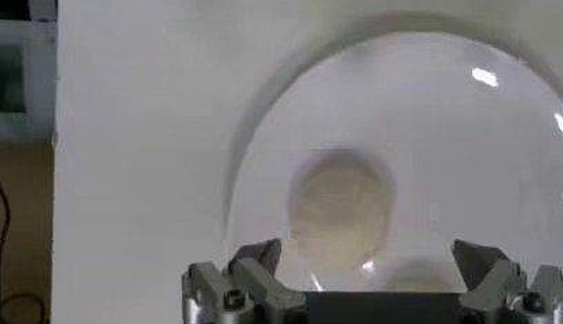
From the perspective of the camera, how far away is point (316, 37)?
37.2cm

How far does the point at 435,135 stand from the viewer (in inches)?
14.51

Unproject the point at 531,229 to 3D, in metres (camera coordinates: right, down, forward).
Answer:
(0.220, 0.060, 0.372)

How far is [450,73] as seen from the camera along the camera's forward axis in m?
0.358

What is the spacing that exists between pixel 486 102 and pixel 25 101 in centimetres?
83.6

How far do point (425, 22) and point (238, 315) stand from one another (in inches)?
12.20

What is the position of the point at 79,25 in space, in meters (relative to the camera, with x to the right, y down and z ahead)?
(-0.158, -0.108, 0.378)

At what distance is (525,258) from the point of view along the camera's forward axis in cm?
37.3

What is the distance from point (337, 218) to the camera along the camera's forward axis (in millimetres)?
374

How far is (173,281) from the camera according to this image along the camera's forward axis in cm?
38.2

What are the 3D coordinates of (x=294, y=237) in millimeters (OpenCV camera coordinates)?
(12, 62, 374)

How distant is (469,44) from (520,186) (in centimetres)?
13.2

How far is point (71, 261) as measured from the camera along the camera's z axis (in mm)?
384

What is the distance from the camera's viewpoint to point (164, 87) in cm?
37.7

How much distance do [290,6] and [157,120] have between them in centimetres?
14.2

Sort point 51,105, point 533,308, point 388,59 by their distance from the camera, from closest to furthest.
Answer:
point 533,308 < point 388,59 < point 51,105

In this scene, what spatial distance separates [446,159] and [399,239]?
0.079m

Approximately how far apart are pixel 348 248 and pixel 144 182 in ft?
0.568

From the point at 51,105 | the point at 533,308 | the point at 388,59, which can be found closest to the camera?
the point at 533,308

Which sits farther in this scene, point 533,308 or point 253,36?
point 253,36

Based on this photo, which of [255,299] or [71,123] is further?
[71,123]

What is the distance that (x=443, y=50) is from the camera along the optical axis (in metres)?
0.349

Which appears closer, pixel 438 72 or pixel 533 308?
pixel 533 308
